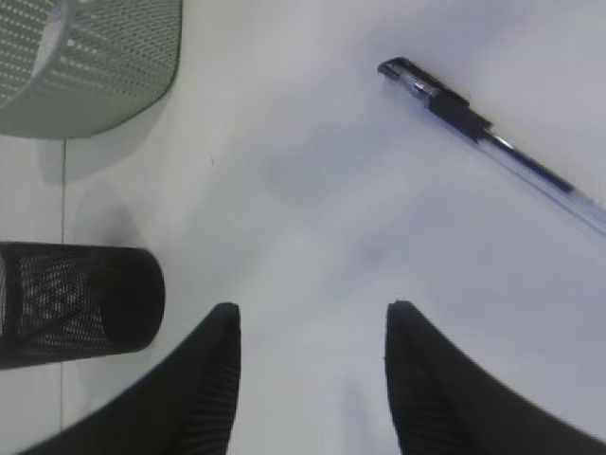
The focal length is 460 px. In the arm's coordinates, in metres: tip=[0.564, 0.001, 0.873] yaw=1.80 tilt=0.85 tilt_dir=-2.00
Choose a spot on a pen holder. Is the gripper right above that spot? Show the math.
Pen holder: at (77, 302)
Where the gripper would land: (477, 308)
Gap right in the picture ≈ -0.227 m
Gap up in the picture ≈ -0.008 m
Picture right, in the arm's axes = (cos(yaw), sin(yaw)) = (cos(1.80), sin(1.80)) = (-0.227, 0.974)
Picture up, in the arm's axes = (-sin(yaw), cos(yaw)) = (-0.974, -0.227)
Move = gap right · picture right + gap up · picture up = -0.227 · (-0.227, 0.974) + (-0.008) · (-0.974, -0.227) = (0.059, -0.219) m
Goal = tip + move = (0.564, 0.001) + (0.059, -0.219) = (0.623, -0.218) m
Length of the move = √(0.059² + (-0.219)²) = 0.227 m
Lined up (within 0.02 m)? 0.227 ≥ 0.02, so no
